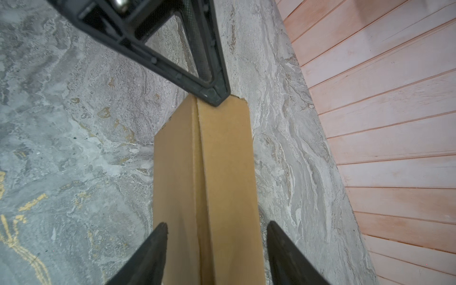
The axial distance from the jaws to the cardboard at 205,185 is 0.013m.
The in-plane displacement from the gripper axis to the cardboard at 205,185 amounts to 0.009m to the left and 0.021m up.
